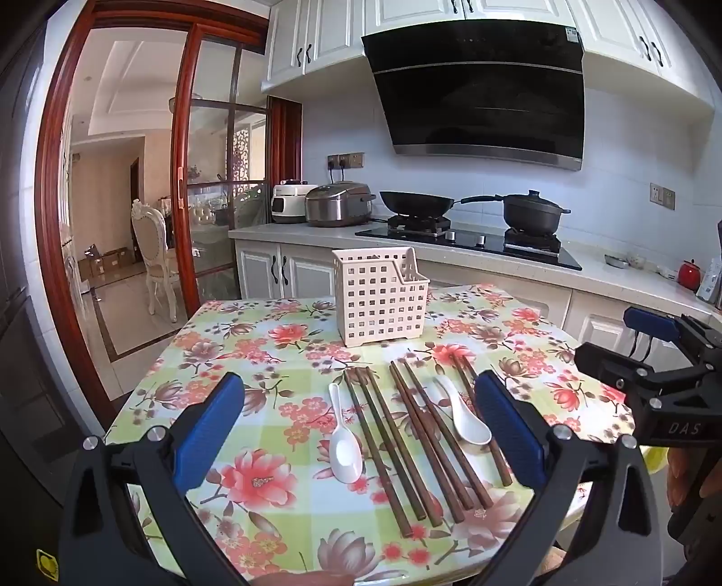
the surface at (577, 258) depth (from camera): 79.0 centimeters
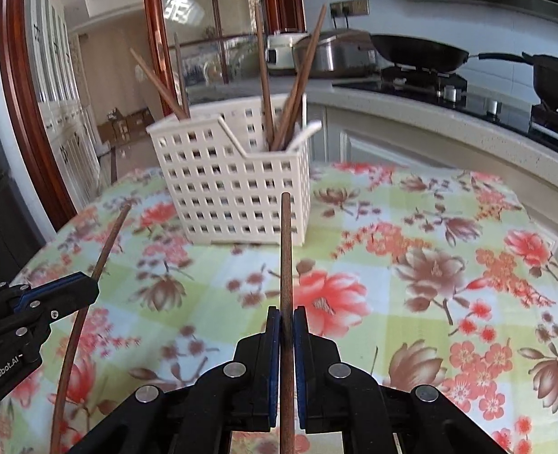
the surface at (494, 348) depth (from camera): 16.6 centimeters
